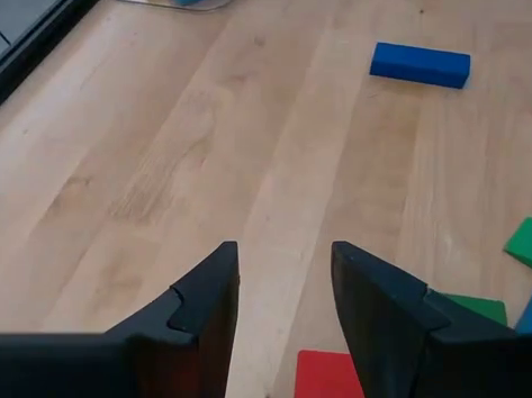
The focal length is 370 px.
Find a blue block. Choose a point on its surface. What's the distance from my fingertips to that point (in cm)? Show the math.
Where the fingertips would meet: pixel (281, 263), depth ≈ 11.0 cm
Blue block: pixel (421, 65), depth ≈ 27.8 cm
Forward = object depth − fingertip depth = 27.8 − 11.0 = 16.8 cm
Right of the fingertips ≈ 12.3 cm
Down from the fingertips ≈ -12.2 cm
Distance = √(forward² + right² + down²) = √(16.8² + 12.3² + (-12.2)²) = 24.1 cm
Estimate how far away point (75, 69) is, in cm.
33.8
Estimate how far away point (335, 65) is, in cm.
30.8
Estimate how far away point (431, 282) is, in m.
0.206
